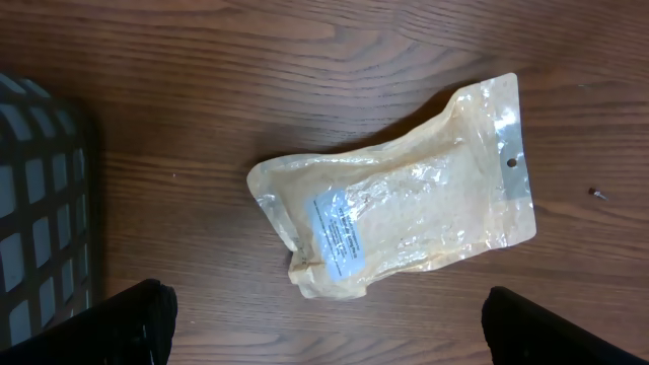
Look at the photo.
Q: If someone pokes the left side of the crinkled pouch from the camera's perspective, does it slide closer or farther with respect to the small screw at (593, 192)?
A: closer
Q: From the camera's view, to catch the small screw at (593, 192) before it topples sideways into the crinkled pouch, put the support on its left or right side?
A: left
